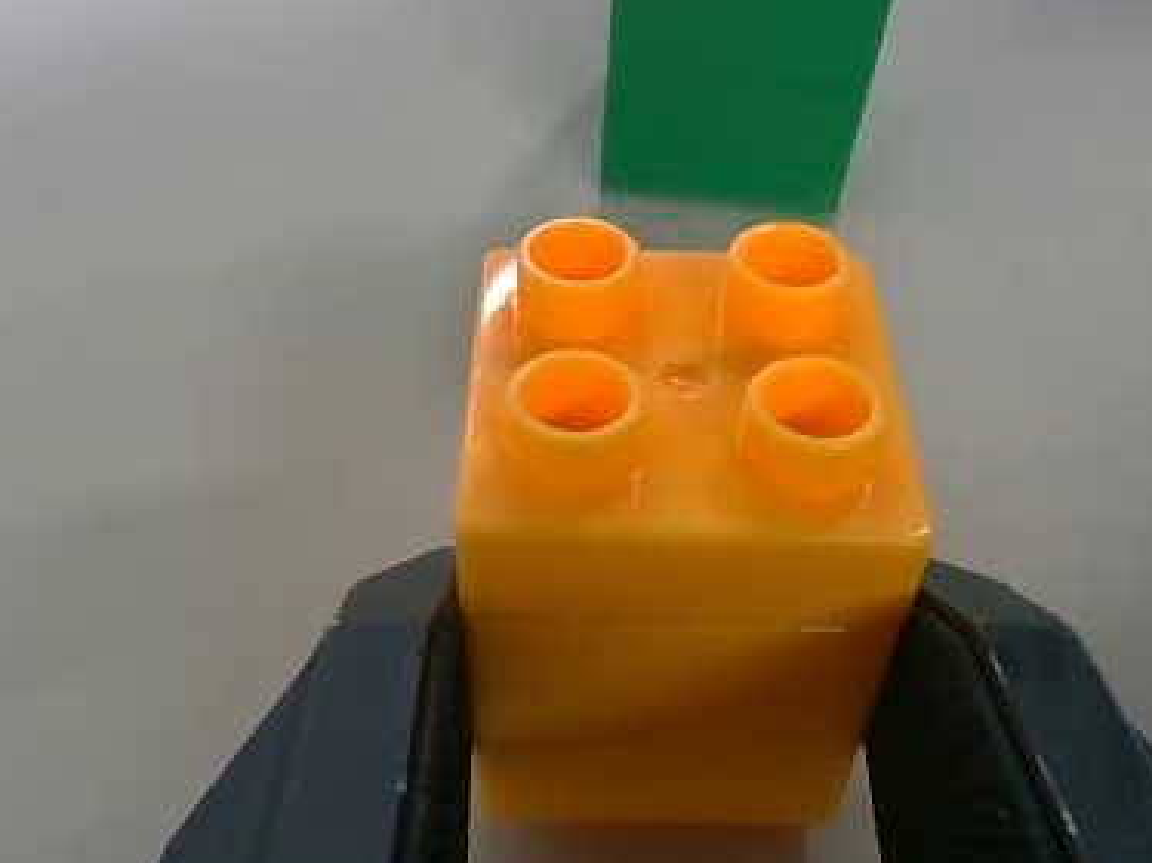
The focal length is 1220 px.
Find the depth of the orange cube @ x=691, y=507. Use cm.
8.2 centimeters
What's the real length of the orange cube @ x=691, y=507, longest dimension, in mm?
46 millimeters
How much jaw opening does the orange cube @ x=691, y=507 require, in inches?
1.2 inches
